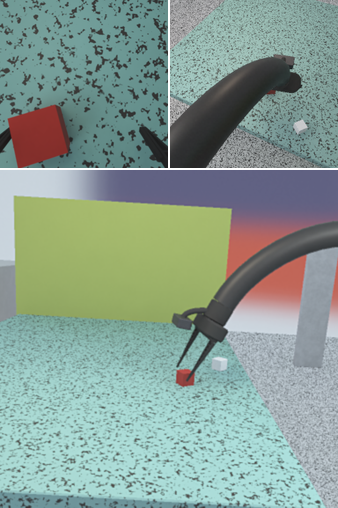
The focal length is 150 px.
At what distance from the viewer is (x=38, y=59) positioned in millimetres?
137

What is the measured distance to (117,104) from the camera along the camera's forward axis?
13.2 centimetres

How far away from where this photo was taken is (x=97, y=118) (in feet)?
0.422

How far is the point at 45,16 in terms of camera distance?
0.480 ft

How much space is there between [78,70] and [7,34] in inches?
2.99

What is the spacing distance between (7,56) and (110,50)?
9.6 cm

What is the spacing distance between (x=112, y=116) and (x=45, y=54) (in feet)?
0.271

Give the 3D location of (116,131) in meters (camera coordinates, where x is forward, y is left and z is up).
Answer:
(0.127, -0.028, -0.041)

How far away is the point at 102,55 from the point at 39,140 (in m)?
0.091

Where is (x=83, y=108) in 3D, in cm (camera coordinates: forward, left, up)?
(13.0, 0.1, -2.2)

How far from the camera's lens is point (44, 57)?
13.8 cm

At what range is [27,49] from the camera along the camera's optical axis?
0.139 meters

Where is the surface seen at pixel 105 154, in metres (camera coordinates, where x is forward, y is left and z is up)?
(0.123, -0.018, -0.059)

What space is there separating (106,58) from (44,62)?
58mm

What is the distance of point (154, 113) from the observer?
132mm

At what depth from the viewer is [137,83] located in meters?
0.137

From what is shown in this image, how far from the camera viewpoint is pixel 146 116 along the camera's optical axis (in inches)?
5.15
